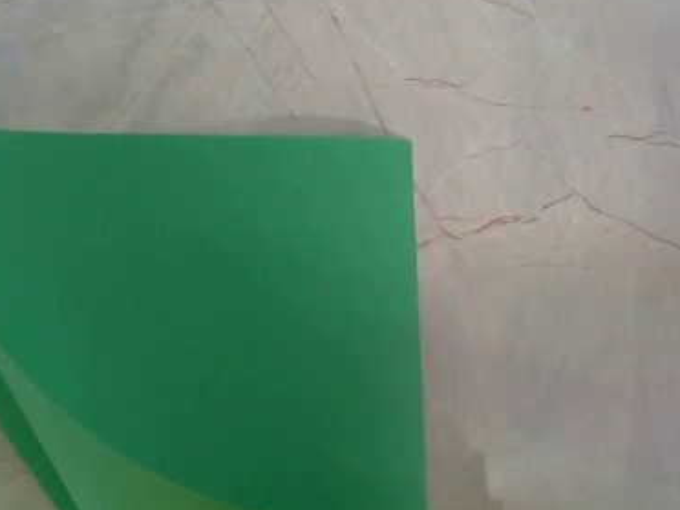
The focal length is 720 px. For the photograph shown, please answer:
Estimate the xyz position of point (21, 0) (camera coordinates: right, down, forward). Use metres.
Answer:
(-0.040, -0.032, 0.096)

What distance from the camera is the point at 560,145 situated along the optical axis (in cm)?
14.7

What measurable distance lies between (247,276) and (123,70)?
0.111ft

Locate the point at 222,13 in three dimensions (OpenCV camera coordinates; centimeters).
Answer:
(-1.7, -3.5, 10.9)

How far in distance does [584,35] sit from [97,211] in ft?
0.339

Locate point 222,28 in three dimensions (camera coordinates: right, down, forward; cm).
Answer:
(-1.7, -3.3, 10.9)

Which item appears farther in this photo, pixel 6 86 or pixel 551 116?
pixel 551 116

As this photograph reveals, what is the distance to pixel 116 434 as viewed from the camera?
4.07 inches

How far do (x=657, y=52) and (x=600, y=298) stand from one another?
0.185 ft

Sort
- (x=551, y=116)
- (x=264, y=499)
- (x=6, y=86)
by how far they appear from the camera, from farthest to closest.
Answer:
(x=551, y=116)
(x=264, y=499)
(x=6, y=86)

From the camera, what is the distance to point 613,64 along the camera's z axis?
0.153m

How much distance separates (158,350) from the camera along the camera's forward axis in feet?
0.347

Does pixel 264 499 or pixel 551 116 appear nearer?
pixel 264 499

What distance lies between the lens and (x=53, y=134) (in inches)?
3.82

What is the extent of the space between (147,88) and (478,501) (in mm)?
101

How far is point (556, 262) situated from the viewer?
0.150 m

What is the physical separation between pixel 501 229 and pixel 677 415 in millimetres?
81

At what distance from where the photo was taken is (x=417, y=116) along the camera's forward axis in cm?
12.9

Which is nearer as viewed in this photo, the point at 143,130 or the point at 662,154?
the point at 143,130

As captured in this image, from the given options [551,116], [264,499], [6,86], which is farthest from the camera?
[551,116]

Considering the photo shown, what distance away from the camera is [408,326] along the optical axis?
129 mm

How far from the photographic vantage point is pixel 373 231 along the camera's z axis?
124mm

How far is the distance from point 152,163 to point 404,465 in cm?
7.0
